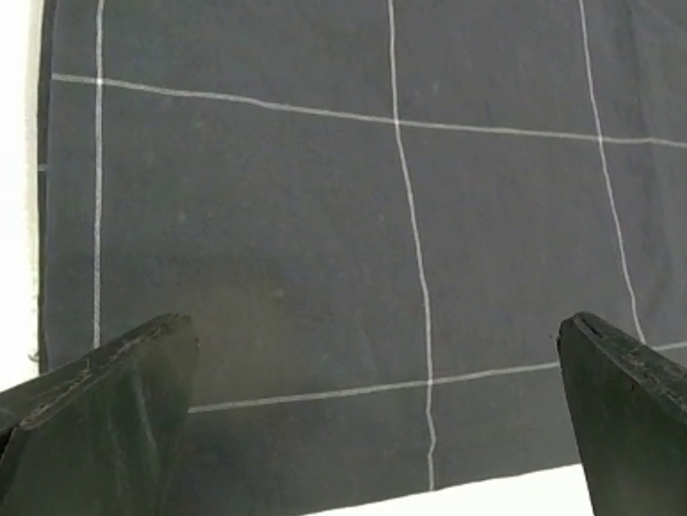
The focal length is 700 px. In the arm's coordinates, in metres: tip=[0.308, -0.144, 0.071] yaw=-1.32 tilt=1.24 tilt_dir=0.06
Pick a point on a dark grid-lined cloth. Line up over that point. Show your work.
Dark grid-lined cloth: pixel (413, 89)
Spot straight below the gripper: (287, 360)
Error right in the image ≈ 0.040 m
Error up in the image ≈ 0.095 m
Image right, in the arm's axes = (cos(yaw), sin(yaw)) = (cos(-1.32), sin(-1.32)) = (0.248, -0.969)
Image up, in the arm's axes = (-sin(yaw), cos(yaw)) = (0.969, 0.248)
Move = error right × image right + error up × image up = 0.040 × (0.248, -0.969) + 0.095 × (0.969, 0.248) = (0.102, -0.015) m
Goal = tip + move = (0.308, -0.144) + (0.102, -0.015) = (0.410, -0.159) m
Length of the move = √(0.102² + (-0.015)²) = 0.103 m
Lined up to begin with (within 0.02 m)? 0.103 ≥ 0.02, so no
